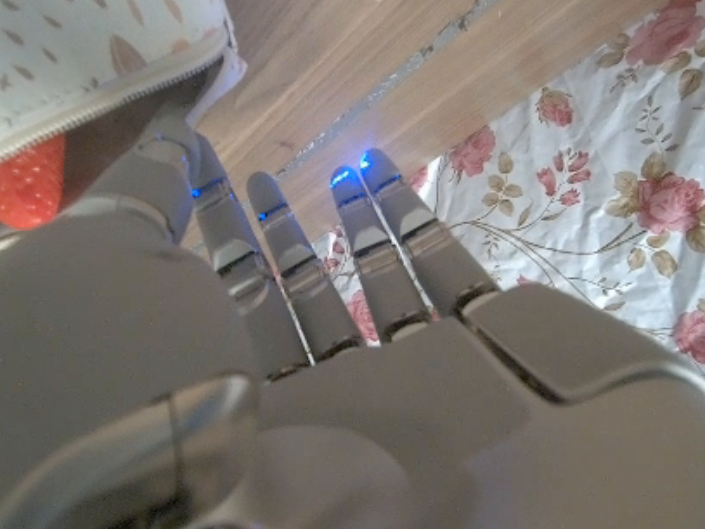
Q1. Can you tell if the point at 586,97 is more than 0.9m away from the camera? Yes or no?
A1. no

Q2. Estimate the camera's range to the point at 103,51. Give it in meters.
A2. About 0.103m from the camera.

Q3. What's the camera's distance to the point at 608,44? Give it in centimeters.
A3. It's 42.3cm away.

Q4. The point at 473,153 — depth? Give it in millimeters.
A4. It's about 502mm away.

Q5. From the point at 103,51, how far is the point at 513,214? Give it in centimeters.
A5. Close to 46.1cm.

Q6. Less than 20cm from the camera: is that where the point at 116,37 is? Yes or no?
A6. yes

